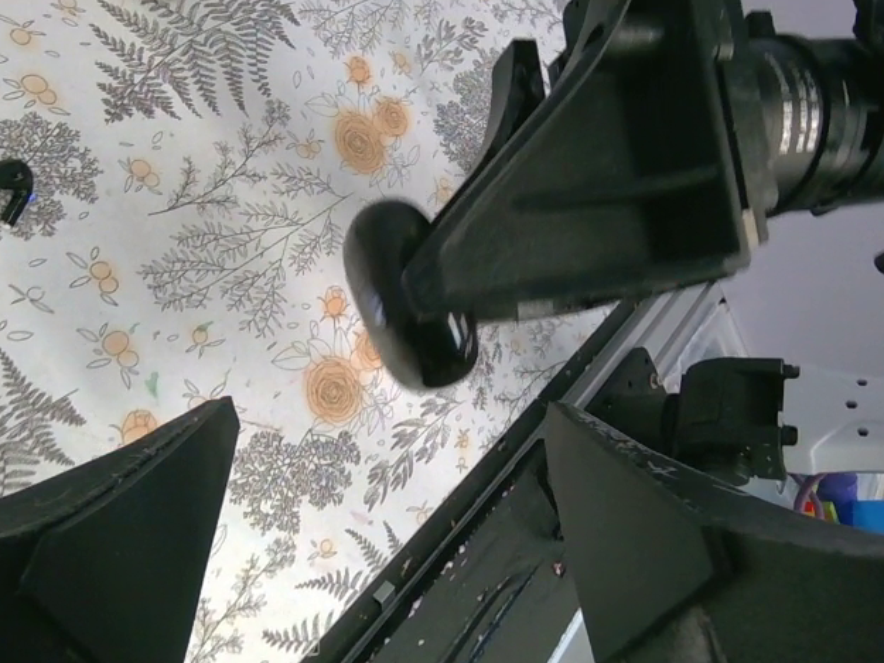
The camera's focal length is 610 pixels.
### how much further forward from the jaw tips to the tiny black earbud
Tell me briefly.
15.3 centimetres or so.

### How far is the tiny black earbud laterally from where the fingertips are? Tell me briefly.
Estimate: 17.4 centimetres to the left.

